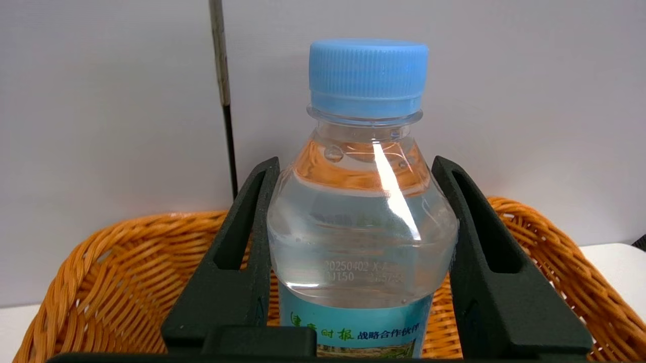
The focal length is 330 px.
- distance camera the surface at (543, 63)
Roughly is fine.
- 19 centimetres
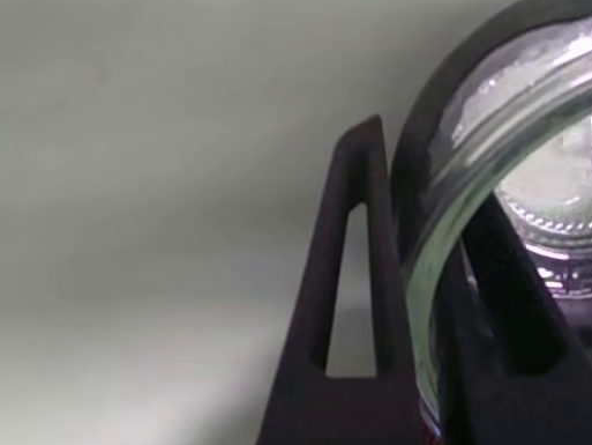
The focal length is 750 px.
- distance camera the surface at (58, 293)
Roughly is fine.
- 15 centimetres
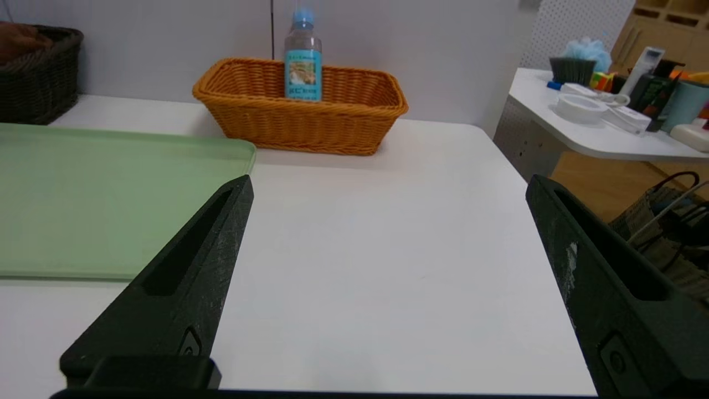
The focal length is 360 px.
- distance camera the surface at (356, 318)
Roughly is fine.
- 31 centimetres
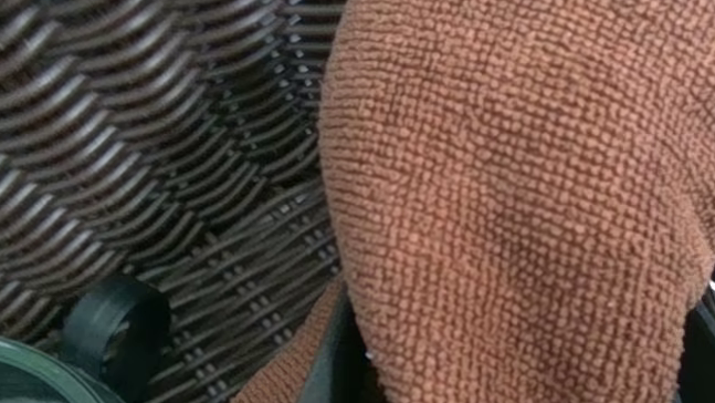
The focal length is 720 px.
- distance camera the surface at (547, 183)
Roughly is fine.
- 8 centimetres
